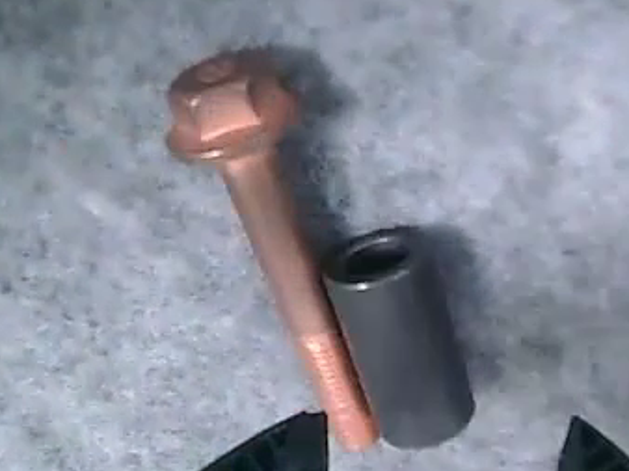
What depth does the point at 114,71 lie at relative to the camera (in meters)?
0.136

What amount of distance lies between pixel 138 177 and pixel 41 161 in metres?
0.016

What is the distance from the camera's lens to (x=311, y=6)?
125mm

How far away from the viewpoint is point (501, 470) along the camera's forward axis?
0.523 ft

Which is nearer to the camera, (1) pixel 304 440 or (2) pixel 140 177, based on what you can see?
(1) pixel 304 440

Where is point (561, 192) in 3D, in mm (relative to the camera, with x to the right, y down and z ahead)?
(39, -7, 130)

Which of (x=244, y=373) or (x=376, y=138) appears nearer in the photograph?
(x=376, y=138)

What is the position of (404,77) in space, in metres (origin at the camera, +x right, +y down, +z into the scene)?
(0.014, -0.023, 0.127)

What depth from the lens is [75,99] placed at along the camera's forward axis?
0.139m

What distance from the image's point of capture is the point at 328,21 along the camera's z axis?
0.410ft

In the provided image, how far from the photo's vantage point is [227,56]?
0.422ft

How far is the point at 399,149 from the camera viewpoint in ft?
0.433

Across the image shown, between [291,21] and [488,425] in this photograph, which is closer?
[291,21]

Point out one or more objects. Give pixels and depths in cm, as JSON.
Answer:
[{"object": "bolt", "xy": [270, 241], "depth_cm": 13.1}]

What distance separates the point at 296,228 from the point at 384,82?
26 mm

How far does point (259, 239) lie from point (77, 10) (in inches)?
1.68

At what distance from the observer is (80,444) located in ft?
0.580
